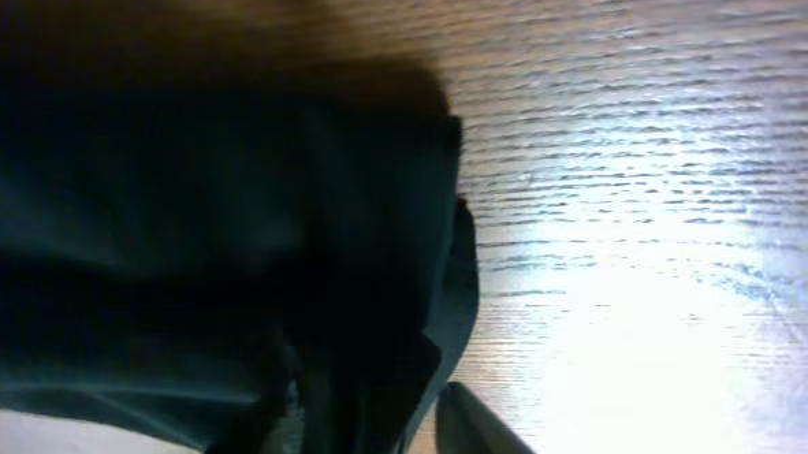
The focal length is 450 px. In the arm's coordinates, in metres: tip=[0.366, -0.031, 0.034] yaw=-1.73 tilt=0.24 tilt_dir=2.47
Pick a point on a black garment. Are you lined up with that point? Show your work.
Black garment: at (204, 267)
Going straight down, the gripper lands at: (377, 321)
Offset right in the picture: about -0.047 m
Offset up in the picture: about 0.009 m
Picture right, in the arm's axes = (cos(yaw), sin(yaw)) = (cos(-1.73), sin(-1.73)) = (-0.159, -0.987)
Picture up, in the arm's axes = (-sin(yaw), cos(yaw)) = (0.987, -0.159)
Move = offset right * picture right + offset up * picture up = -0.047 * (-0.159, -0.987) + 0.009 * (0.987, -0.159) = (0.016, 0.045) m
Goal = tip + move = (0.366, -0.031) + (0.016, 0.045) = (0.382, 0.014) m
Distance to move = sqrt(0.016^2 + 0.045^2) = 0.048 m
Lined up (within 0.02 m)? 0.048 >= 0.02, so no
